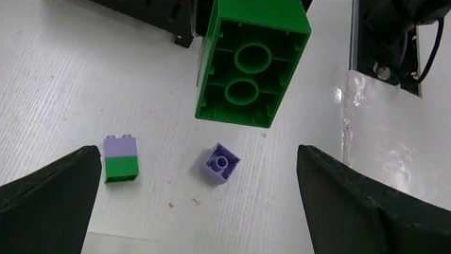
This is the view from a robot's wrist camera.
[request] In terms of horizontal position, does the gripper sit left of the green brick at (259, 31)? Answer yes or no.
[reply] yes
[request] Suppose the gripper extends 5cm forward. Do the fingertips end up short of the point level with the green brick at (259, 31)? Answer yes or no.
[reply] no
